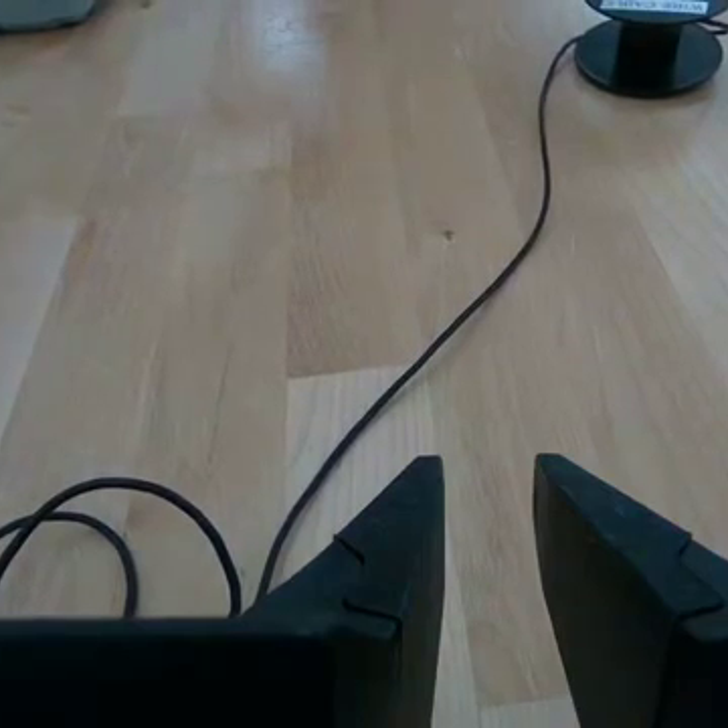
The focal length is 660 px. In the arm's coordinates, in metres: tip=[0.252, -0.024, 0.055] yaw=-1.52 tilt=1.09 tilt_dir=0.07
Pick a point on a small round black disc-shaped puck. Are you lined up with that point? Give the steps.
Small round black disc-shaped puck: at (633, 77)
Where the gripper would land if lowered straight down: (483, 623)
Gap right in the picture ≈ 0.083 m
Gap up in the picture ≈ 0.244 m
Picture right, in the arm's axes = (cos(yaw), sin(yaw)) = (cos(-1.52), sin(-1.52)) = (0.051, -0.999)
Picture up, in the arm's axes = (-sin(yaw), cos(yaw)) = (0.999, 0.051)
Move = gap right · picture right + gap up · picture up = 0.083 · (0.051, -0.999) + 0.244 · (0.999, 0.051) = (0.248, -0.070) m
Goal = tip + move = (0.252, -0.024) + (0.248, -0.070) = (0.500, -0.094) m
Distance to move = √(0.248² + (-0.070)²) = 0.258 m
Lined up (within 0.02 m)? 0.258 ≥ 0.02, so no
